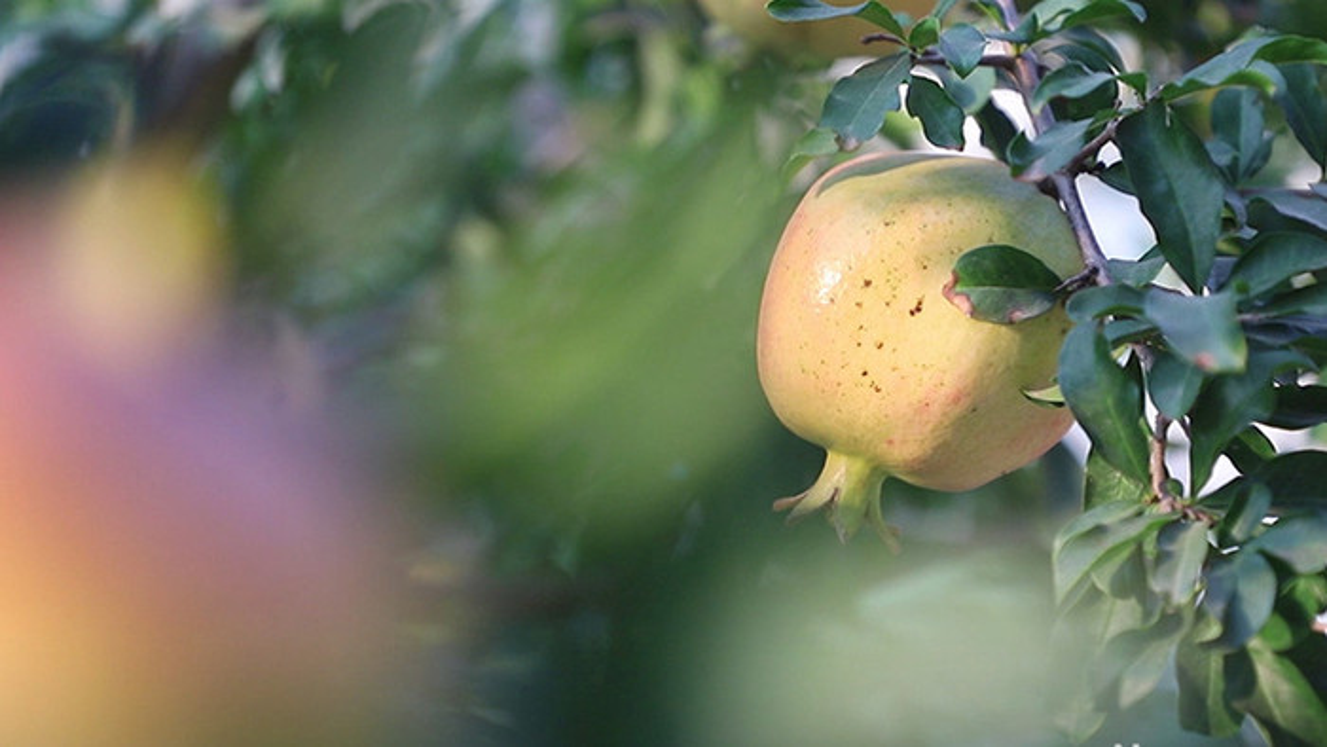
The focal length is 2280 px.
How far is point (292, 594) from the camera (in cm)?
84.2
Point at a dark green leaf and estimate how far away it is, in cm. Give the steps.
Pixel: (1174, 188)
Edge pixels: (1147, 105), (1206, 279)
Apparent size = sqrt((1206 - 1147)^2 + (279 - 105)^2) = 184 px
Real size: about 4.6 cm
Depth = focal length * real size / apparent size = 2280 * 4.6 / 184 = 57.0 cm
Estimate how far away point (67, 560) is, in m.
0.821
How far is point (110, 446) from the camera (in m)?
0.847
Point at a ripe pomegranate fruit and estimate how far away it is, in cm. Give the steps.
Pixel: (905, 332)
Edge pixels: (882, 533), (931, 154)
Apparent size = sqrt((931 - 882)^2 + (533 - 154)^2) = 382 px
Real size: about 10.2 cm
Depth = focal length * real size / apparent size = 2280 * 10.2 / 382 = 60.9 cm
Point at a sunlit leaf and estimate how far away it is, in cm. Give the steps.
Pixel: (1001, 285)
Edge pixels: (950, 281), (1054, 289)
Apparent size = sqrt((1054 - 950)^2 + (289 - 281)^2) = 104 px
Real size: about 2.6 cm
Depth = focal length * real size / apparent size = 2280 * 2.6 / 104 = 57.0 cm
